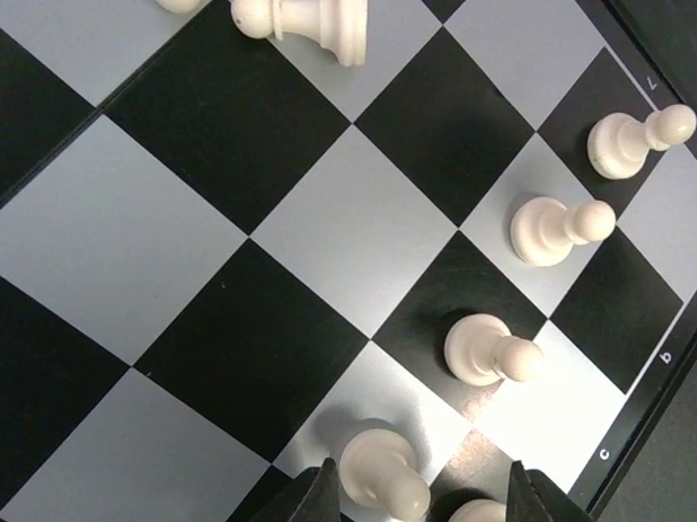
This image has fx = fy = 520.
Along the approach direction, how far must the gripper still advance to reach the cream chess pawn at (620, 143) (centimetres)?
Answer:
Roughly 5.5 cm.
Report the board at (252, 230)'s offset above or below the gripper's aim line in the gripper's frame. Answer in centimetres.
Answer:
You'd move 4.4 cm up.
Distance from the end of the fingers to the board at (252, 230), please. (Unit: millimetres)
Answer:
60 mm from the fingertips.
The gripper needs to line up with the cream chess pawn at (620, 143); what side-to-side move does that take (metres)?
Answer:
Maybe 0.045 m right.
